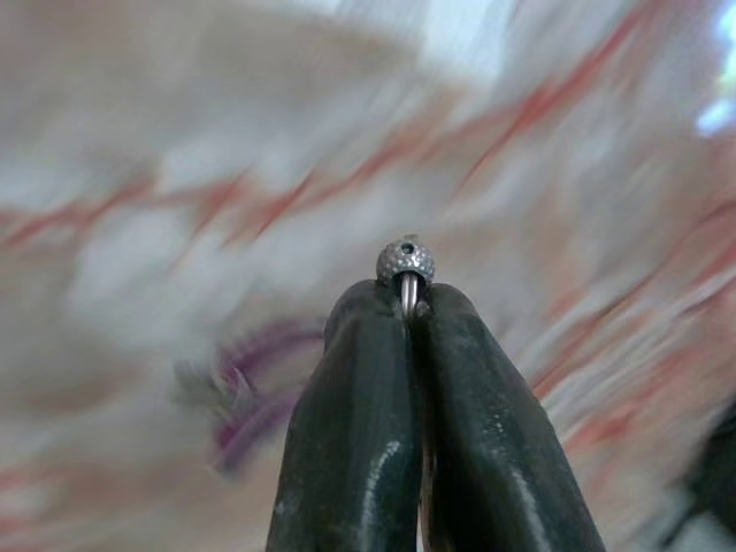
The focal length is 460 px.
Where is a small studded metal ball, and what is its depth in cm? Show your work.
Position in the image: (405, 255)
Opposite edges: (377, 261), (432, 259)
Span in pixels = sqrt((432 - 377)^2 + (261 - 259)^2) = 55 px
Actual span: about 1.1 cm
Depth = focal length * actual span / span in pixels = 460 * 1.1 / 55 = 9.2 cm
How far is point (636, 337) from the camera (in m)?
0.304
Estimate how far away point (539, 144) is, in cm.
18.9
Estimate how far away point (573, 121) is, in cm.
19.0
